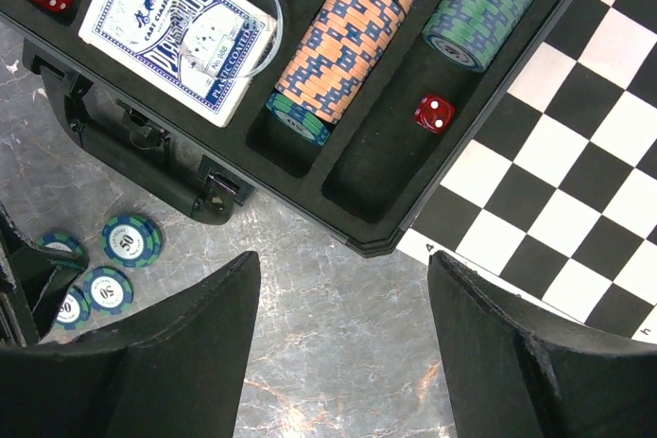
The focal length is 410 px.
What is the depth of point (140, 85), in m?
0.232
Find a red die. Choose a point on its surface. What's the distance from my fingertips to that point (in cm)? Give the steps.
Where the fingertips would meet: pixel (343, 258), depth ≈ 15.0 cm
Red die: pixel (434, 112), depth ≈ 23.1 cm
Ahead = object depth − fingertip depth = 23.1 − 15.0 = 8.1 cm
Right of the fingertips ≈ 5.1 cm
Down from the fingertips ≈ -7.4 cm
Straight-line distance = √(ahead² + right² + down²) = √(8.1² + 5.1² + (-7.4)²) = 12.1 cm
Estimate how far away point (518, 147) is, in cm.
27.8
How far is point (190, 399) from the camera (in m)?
0.083
